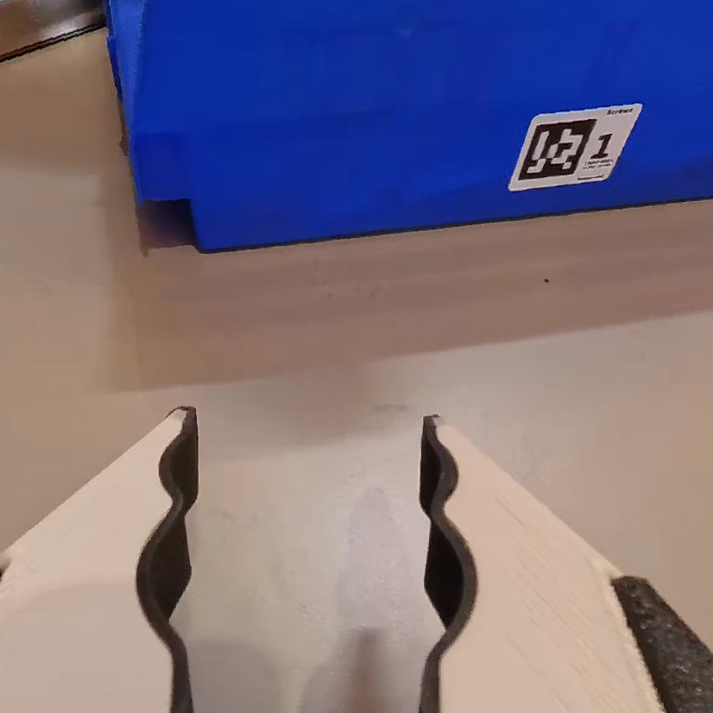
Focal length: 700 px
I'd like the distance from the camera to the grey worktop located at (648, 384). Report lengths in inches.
9.6 inches.

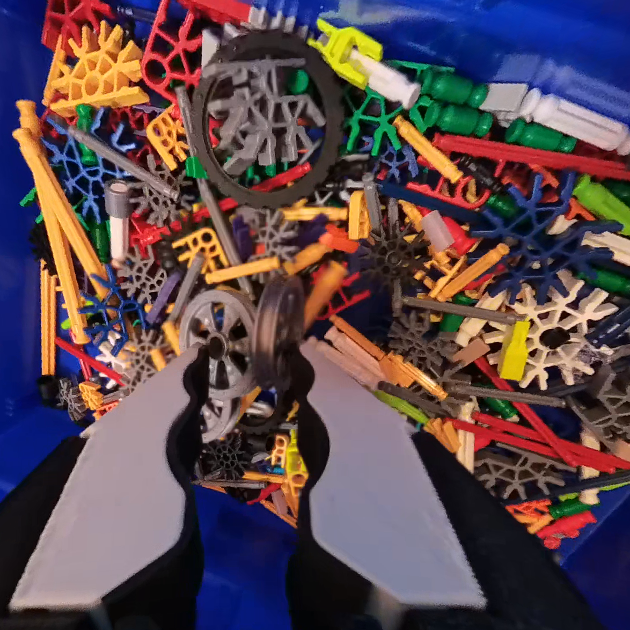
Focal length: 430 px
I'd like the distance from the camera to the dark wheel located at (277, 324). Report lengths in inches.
5.0 inches.

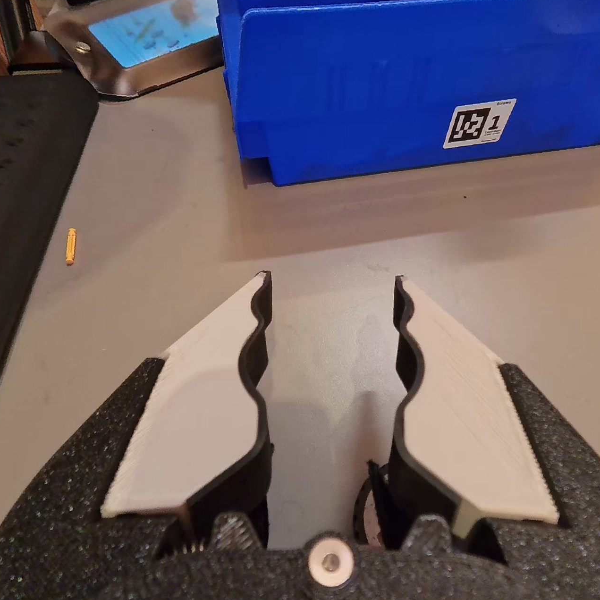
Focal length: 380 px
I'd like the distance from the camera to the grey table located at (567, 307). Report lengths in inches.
7.8 inches.

